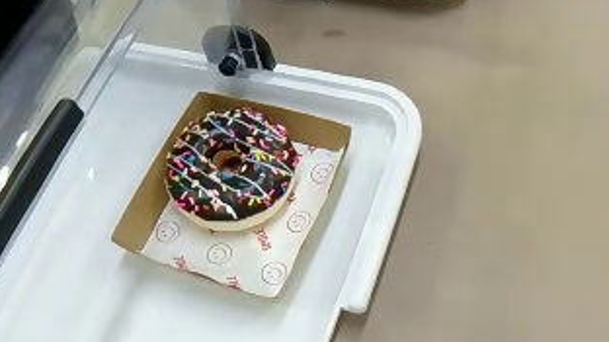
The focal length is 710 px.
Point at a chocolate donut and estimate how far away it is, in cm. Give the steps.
Position in the image: (235, 159)
Endpoints: (186, 214), (277, 123)
Size in pixels = sqrt((277 - 186)**2 + (214 - 123)**2) = 129 px
True size ~ 9.2 cm
Distance = focal length * true size / size in pixels = 710 * 9.2 / 129 = 50.6 cm
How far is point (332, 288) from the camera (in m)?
0.458
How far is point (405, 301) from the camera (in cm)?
45.8
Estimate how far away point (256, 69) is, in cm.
55.5
